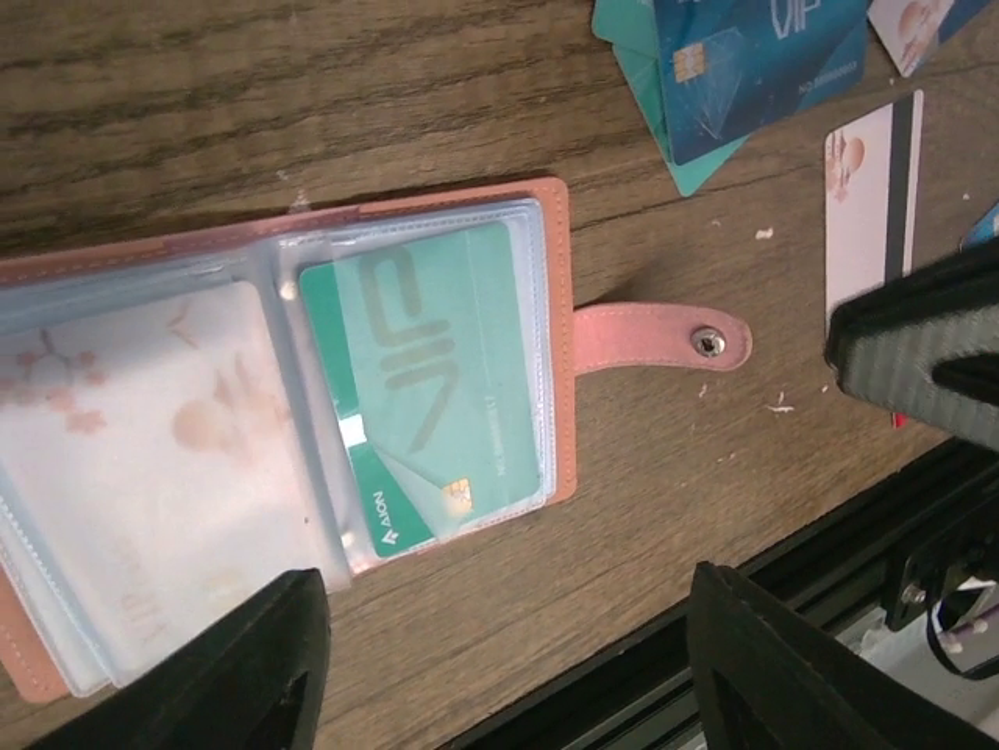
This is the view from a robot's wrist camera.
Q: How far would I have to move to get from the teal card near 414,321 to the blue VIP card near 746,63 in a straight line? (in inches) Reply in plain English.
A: It comes to 5.1 in.
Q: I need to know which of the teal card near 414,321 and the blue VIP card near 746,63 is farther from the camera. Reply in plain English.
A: The blue VIP card.
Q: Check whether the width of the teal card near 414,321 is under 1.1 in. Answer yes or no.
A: no
